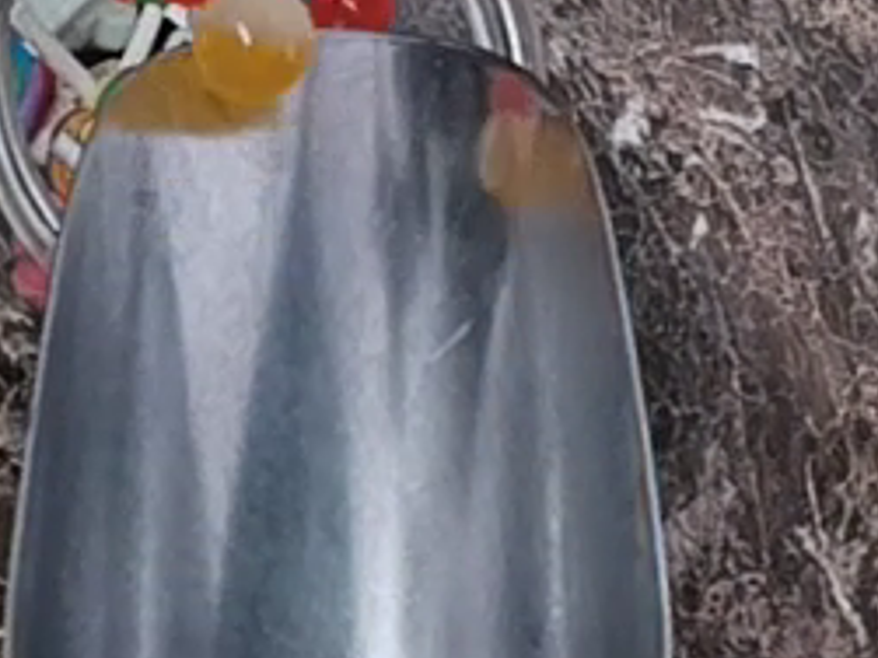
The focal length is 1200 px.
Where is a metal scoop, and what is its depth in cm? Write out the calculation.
Pixel: (344, 509)
Edge pixels: (8, 638), (666, 638)
Size in the image = 666 - 8 = 658 px
Physical size ≈ 5.9 cm
Distance = focal length * physical size / size in the image = 1200 * 5.9 / 658 = 10.8 cm
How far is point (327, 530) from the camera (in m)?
0.116
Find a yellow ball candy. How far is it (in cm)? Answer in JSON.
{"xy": [257, 47], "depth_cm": 12.9}
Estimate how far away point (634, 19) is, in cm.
26.3
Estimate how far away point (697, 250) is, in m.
0.273
